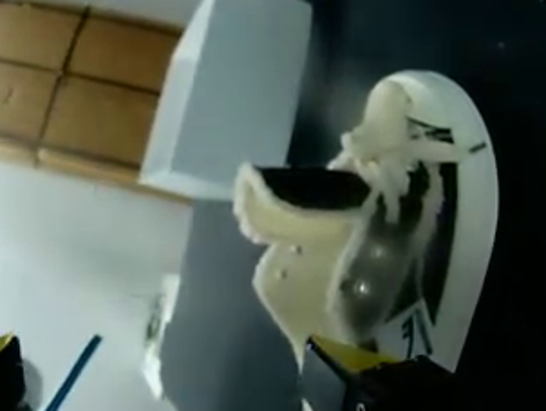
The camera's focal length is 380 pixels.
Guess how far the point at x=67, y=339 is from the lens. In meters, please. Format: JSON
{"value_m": 1.386}
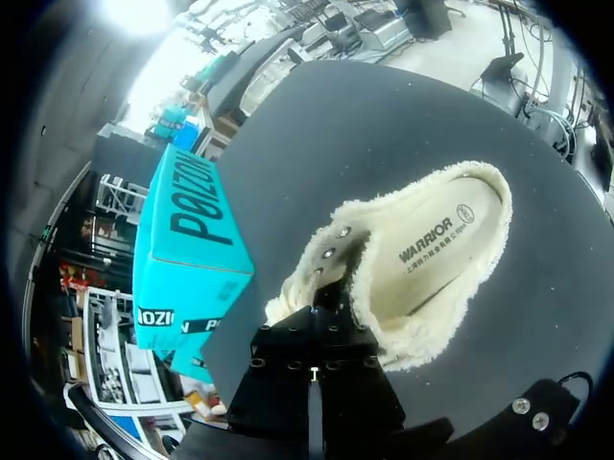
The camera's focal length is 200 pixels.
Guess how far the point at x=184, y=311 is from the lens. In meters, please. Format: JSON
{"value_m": 0.251}
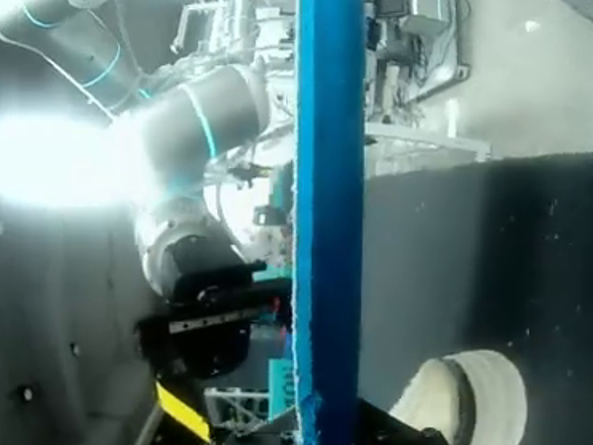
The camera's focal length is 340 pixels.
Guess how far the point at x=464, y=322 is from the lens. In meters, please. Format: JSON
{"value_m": 0.229}
